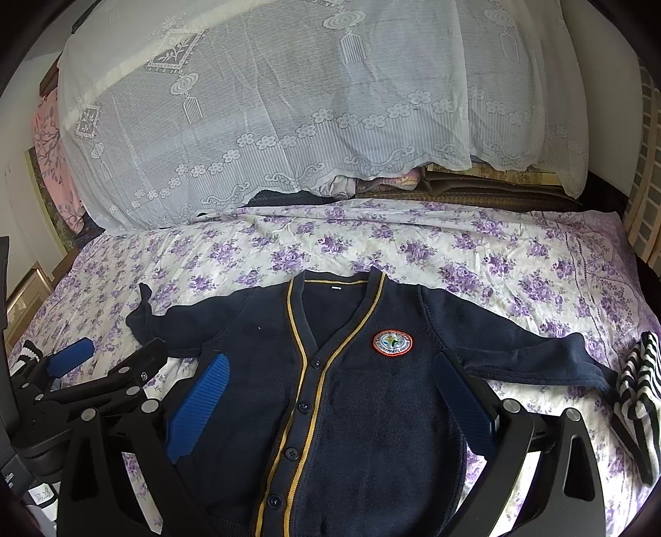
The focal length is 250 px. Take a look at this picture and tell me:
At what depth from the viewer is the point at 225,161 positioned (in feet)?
1.965

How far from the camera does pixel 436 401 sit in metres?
0.242

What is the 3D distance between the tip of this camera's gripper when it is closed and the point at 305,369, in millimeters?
180

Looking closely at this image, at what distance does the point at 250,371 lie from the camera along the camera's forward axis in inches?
11.72

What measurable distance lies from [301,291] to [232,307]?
11.7cm

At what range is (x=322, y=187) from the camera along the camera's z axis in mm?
621

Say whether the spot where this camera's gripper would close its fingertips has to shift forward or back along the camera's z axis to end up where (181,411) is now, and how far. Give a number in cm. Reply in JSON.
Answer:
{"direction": "back", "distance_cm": 6.4}

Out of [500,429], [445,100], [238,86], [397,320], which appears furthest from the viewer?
[238,86]

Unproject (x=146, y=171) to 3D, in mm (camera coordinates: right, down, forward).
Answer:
(-595, -350, 595)

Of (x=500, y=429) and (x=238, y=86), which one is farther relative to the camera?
(x=238, y=86)

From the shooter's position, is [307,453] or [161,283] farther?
[161,283]

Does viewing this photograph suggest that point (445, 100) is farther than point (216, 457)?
Yes

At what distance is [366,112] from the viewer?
471 mm

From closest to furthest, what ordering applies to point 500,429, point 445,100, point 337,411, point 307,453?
point 500,429 → point 307,453 → point 337,411 → point 445,100

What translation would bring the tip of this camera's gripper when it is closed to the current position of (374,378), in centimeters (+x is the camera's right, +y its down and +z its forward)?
(4.5, 7.2, 13.9)

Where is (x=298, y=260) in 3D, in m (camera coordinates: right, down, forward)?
(-0.064, -0.038, 0.476)

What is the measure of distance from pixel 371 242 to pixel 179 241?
486mm

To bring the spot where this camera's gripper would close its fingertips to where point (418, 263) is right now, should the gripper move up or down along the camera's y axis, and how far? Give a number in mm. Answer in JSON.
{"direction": "up", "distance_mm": 66}

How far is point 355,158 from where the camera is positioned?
1.814 ft

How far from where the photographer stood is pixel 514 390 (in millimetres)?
226

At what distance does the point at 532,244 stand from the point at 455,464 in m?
0.391

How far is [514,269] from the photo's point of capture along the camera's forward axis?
0.368m

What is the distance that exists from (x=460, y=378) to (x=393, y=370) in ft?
0.666

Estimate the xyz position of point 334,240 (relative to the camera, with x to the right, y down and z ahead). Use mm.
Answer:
(2, -76, 476)

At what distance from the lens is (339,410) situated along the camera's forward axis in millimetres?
248

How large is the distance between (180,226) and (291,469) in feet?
2.290

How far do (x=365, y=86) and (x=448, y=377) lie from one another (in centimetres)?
57.5
